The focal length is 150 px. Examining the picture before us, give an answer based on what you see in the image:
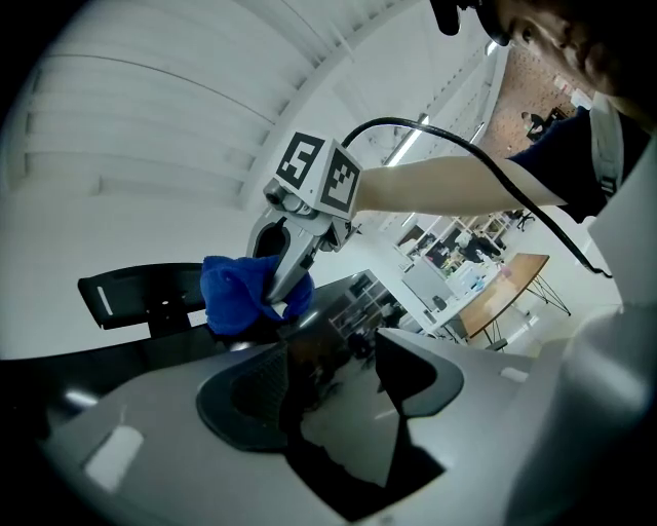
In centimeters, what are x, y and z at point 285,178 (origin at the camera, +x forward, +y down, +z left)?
(13.8, -8.0, 4.6)

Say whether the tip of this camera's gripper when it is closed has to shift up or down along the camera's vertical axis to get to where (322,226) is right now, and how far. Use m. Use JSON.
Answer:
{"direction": "up", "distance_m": 0.089}

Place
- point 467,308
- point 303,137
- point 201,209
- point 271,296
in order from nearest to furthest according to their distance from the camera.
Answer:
point 303,137
point 271,296
point 201,209
point 467,308

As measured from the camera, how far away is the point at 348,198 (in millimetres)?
164

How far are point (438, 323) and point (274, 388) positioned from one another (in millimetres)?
2233

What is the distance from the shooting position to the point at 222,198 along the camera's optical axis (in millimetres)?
1055

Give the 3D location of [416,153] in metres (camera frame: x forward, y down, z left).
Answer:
(2.505, -2.123, -1.674)

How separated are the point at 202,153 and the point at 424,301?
303.1 centimetres

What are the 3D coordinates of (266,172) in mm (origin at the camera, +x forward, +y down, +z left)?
(999, -646, 485)

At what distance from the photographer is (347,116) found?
1188 mm

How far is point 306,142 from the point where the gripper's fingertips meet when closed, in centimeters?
16.5

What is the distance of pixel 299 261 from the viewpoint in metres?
0.167

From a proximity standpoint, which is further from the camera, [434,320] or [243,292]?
[434,320]

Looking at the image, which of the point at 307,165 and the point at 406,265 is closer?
the point at 307,165

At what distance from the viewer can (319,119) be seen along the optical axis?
1072 millimetres

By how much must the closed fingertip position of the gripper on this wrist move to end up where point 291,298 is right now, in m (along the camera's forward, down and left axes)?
(0.088, -0.002, 0.063)

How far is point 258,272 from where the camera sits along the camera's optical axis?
0.536 feet

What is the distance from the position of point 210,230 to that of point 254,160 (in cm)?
66.8

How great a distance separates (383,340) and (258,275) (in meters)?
0.142

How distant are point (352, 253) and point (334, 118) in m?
1.525

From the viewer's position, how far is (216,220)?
869mm

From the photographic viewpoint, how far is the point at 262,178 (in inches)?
40.11

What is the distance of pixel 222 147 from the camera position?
79.5cm

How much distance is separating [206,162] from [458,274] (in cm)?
280.7

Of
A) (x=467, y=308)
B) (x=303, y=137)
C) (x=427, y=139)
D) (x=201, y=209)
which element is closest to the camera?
(x=303, y=137)

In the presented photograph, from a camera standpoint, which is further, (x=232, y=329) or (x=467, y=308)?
(x=467, y=308)

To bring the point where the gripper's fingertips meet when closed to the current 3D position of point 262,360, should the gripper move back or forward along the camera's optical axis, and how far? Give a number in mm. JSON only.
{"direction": "back", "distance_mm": 49}
